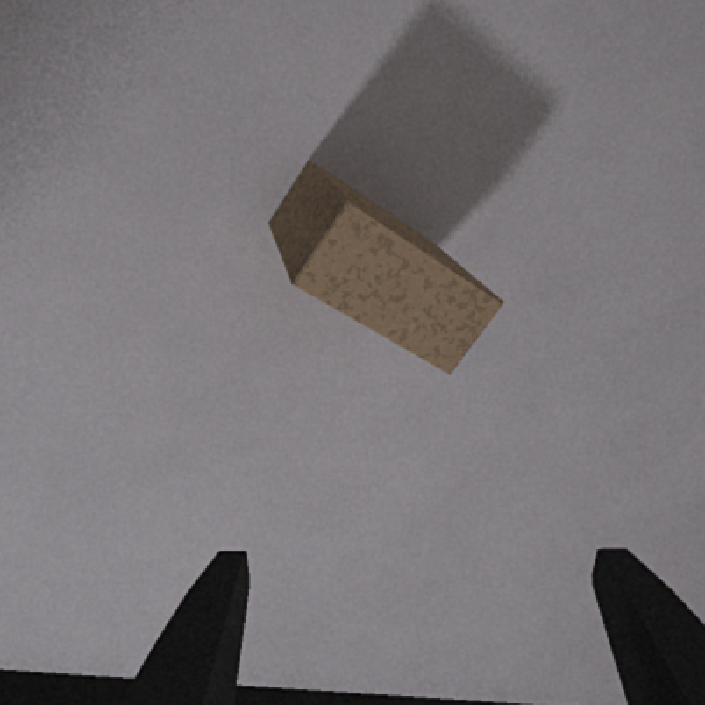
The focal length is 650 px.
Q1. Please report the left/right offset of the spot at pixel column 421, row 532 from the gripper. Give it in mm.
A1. 25mm to the right

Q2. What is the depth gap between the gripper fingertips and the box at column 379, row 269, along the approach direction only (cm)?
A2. around 11.3cm

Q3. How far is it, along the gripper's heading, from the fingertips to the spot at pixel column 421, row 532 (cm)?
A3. around 18.8cm

